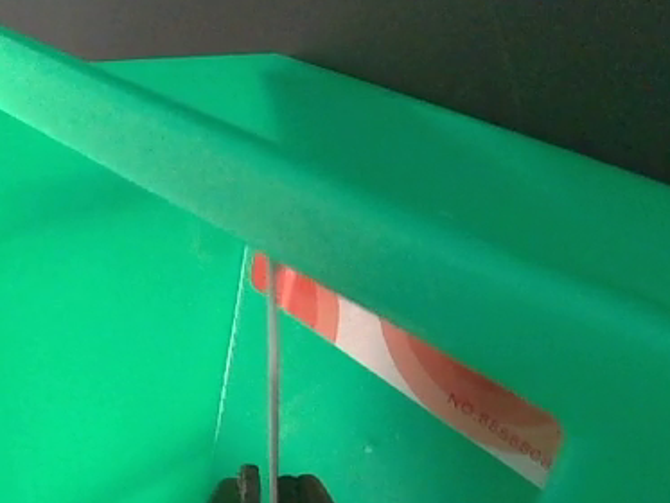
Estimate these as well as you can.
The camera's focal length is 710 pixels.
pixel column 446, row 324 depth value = 2.5 inches
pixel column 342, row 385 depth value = 6.7 inches
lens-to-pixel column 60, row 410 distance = 5.9 inches
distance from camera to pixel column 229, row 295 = 7.0 inches
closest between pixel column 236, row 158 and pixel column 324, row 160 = pixel column 236, row 158
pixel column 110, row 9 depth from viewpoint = 7.7 inches
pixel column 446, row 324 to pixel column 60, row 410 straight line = 4.5 inches
